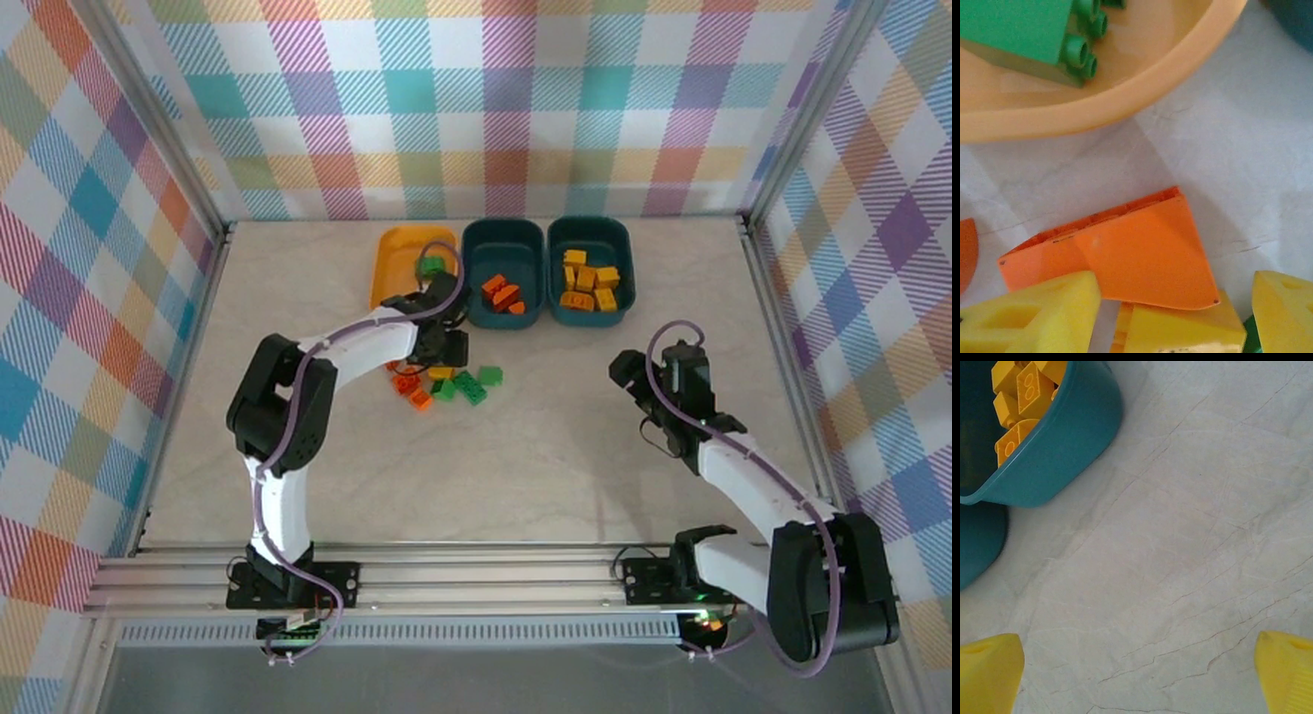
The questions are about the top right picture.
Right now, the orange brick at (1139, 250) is 1.6 centimeters from the gripper tips.
